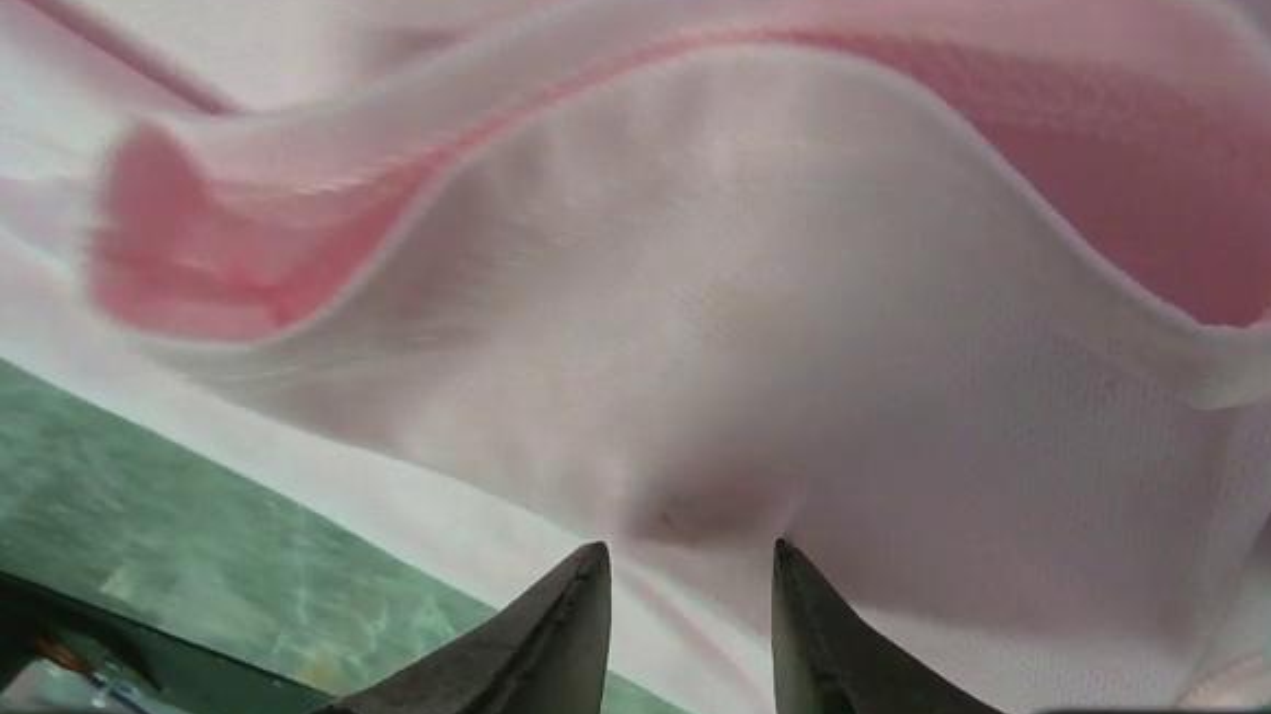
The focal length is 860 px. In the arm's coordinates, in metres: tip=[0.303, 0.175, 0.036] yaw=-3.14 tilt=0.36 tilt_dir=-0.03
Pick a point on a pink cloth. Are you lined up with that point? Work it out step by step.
Pink cloth: at (936, 261)
Going straight down, the gripper lands at: (722, 489)
Gap right in the picture ≈ 0.029 m
Gap up in the picture ≈ 0.058 m
Picture right, in the arm's axes = (cos(yaw), sin(yaw)) = (cos(-3.14), sin(-3.14)) = (-1.000, -0.002)
Picture up, in the arm's axes = (-sin(yaw), cos(yaw)) = (0.002, -1.000)
Move = gap right × picture right + gap up × picture up = 0.029 × (-1.000, -0.002) + 0.058 × (0.002, -1.000) = (-0.029, -0.058) m
New position = tip + move = (0.303, 0.175) + (-0.029, -0.058) = (0.274, 0.117) m
Length of the move = √((-0.029)² + (-0.058)²) = 0.065 m
Lined up (within 0.02 m)? 0.065 ≥ 0.02, so no
